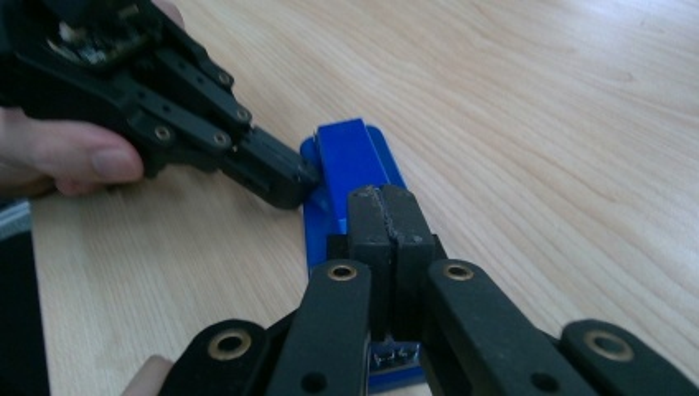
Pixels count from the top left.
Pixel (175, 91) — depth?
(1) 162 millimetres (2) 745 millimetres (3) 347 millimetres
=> (1) 162 millimetres
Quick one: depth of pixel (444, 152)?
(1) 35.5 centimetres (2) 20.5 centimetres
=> (2) 20.5 centimetres
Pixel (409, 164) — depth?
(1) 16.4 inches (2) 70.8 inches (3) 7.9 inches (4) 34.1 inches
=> (3) 7.9 inches
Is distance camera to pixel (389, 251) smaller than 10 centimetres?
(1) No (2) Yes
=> (2) Yes
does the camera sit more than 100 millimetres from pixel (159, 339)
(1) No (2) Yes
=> (2) Yes
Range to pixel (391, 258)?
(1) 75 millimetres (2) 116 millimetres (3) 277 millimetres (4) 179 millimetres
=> (1) 75 millimetres
